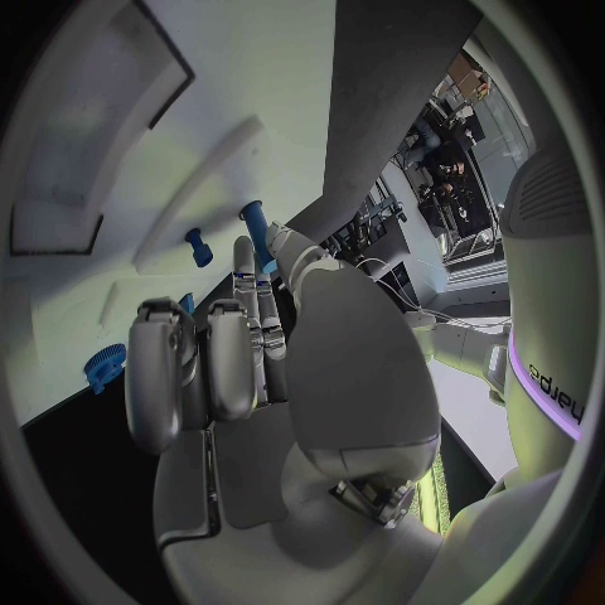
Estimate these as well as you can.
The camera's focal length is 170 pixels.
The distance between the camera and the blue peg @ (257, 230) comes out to 124mm.
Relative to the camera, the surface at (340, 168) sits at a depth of 189mm.
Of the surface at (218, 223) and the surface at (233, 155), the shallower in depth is the surface at (233, 155).
